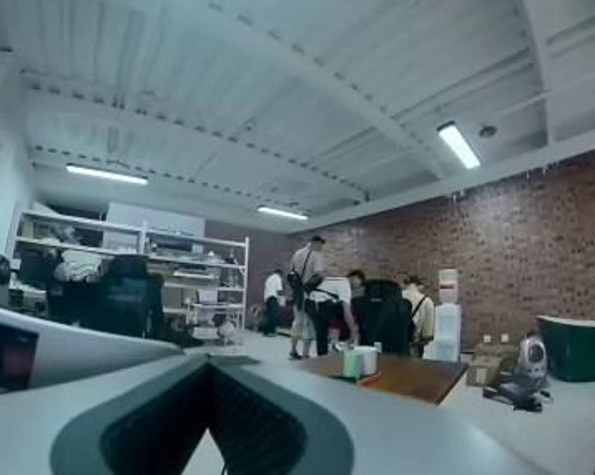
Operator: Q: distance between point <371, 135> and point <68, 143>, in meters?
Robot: 4.40
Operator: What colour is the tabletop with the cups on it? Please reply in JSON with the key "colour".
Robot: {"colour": "brown"}
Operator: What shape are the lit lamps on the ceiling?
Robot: They are long, narrow rectangles.
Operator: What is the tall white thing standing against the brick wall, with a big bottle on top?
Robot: It looks like a water dispenser.
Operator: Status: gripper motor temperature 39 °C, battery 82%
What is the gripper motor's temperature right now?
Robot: 39 °C
